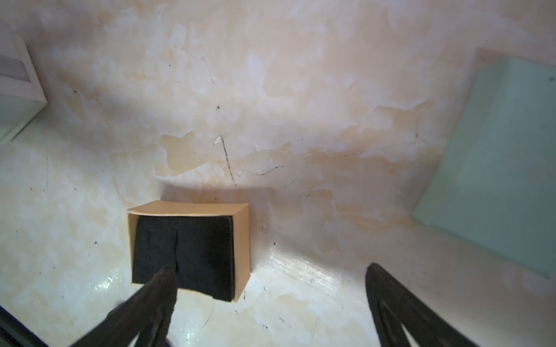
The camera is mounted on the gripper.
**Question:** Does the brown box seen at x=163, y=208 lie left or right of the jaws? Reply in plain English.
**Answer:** The brown box seen at x=163, y=208 is positioned to the gripper's left.

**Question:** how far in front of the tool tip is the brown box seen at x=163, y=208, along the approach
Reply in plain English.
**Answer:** The along-axis distance from the fingertips to the brown box seen at x=163, y=208 works out to 0.043 meters.

